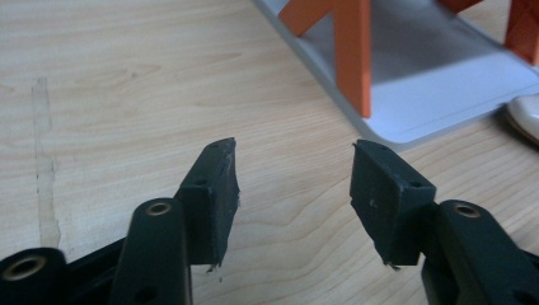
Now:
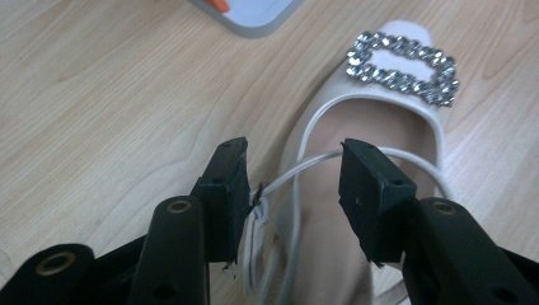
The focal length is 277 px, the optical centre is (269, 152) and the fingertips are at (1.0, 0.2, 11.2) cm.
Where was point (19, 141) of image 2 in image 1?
[137, 134]
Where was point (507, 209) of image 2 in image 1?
out of view
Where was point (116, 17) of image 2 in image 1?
[266, 81]
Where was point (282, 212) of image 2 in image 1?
out of view
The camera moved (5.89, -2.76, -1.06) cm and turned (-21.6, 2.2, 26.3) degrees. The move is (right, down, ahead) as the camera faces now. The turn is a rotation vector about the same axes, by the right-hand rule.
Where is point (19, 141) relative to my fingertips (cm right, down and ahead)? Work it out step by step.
In image 1: (137, 134)
Lens distortion: small
Without the rotation = (137, 134) rotated by (21.6, -2.2, -26.3) degrees = (98, 95)
Disparity in x = 98 − 19 = 79 px
Pixels from centre = 98 − 269 = -171 px
Depth = (focal length × move right − pixels from centre × move ahead) / disparity = (277 × 5.89 − (-171) × (-1.06)) / 79 = (1631.53 − 181.26) / 79 = 1450.27 / 79 = 18.4 cm
Right of the camera ≈ -16.8 cm
Down from the camera ≈ -0.8 cm
Offset = (right, down, depth) − fingertips = (-16.8, -0.8, 18.4) − (1.0, 0.2, 11.2) = (-17.8, -1.0, 7.2) cm
Would closing now pinch that exact spot? no
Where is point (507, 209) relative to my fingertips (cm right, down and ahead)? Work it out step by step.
In image 1: out of view, so can't triangulate
Estimated depth ≈ 16.2 cm
Right of the camera ≈ 14.1 cm
Down from the camera ≈ 3.3 cm
Offset = (right, down, depth) − fingertips = (14.1, 3.3, 16.2) − (1.0, 0.2, 11.2) = (13.1, 3.1, 5.0) cm
Would closing now pinch that exact spot? no
